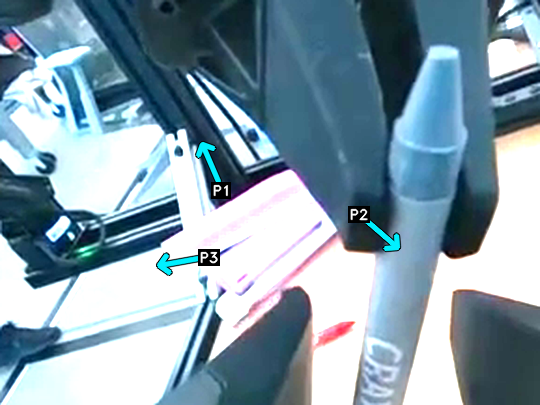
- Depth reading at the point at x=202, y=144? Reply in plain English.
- From the lens, the point at x=202, y=144 is about 555mm away.
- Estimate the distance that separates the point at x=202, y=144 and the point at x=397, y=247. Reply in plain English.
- Going straight from the point at x=202, y=144 to the point at x=397, y=247 covers 494mm.
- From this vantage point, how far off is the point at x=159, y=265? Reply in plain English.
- The depth of the point at x=159, y=265 is 2402mm.
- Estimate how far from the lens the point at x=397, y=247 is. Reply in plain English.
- The camera's distance to the point at x=397, y=247 comes out to 70mm.
